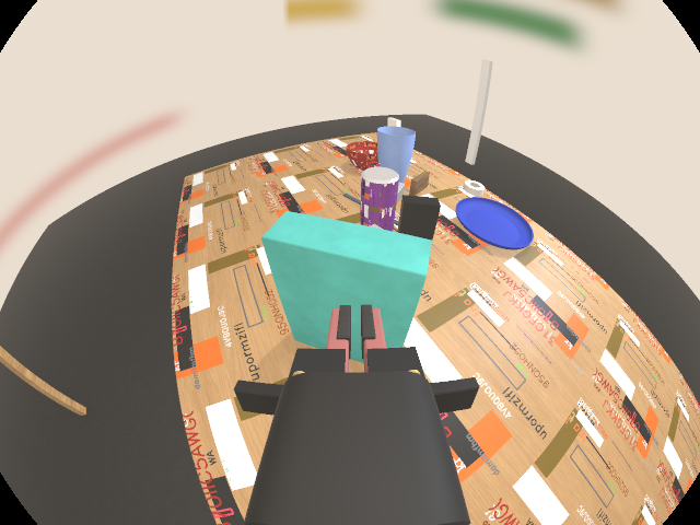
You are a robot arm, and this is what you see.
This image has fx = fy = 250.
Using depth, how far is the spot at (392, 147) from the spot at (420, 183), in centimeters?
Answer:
11.7
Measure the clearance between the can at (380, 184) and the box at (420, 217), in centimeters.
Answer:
1.2
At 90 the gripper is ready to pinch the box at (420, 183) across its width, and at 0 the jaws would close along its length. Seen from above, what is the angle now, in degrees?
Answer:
50
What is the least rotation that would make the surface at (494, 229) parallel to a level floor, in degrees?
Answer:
0
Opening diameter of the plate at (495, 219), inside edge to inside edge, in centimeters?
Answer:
18.9
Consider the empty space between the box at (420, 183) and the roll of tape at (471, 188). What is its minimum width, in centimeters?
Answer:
11.0
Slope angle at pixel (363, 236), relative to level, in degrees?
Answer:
0
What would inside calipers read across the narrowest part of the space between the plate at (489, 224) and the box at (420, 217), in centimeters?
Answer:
8.4
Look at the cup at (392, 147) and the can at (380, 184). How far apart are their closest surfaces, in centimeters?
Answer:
14.7
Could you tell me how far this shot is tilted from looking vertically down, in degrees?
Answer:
46
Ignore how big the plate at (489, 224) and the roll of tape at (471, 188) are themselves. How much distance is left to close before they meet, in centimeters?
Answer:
5.1
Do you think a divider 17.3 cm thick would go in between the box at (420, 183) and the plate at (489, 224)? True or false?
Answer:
False.
